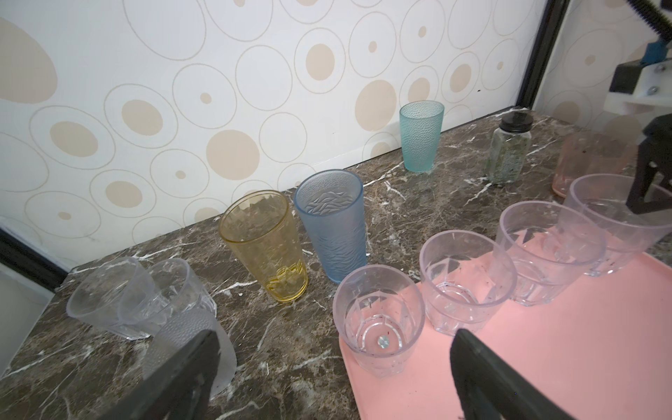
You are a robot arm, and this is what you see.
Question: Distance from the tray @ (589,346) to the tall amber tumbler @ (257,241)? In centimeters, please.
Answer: 35

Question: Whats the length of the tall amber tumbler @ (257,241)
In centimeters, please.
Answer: 14

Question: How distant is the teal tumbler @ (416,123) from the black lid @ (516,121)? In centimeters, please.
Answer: 15

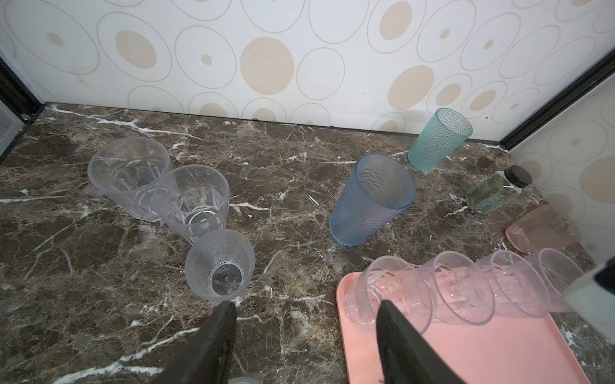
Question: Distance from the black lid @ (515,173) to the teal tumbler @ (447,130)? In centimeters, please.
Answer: 14

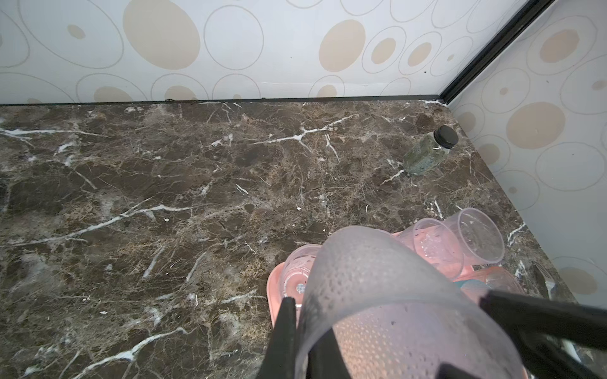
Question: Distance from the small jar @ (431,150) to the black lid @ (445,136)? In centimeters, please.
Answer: 3

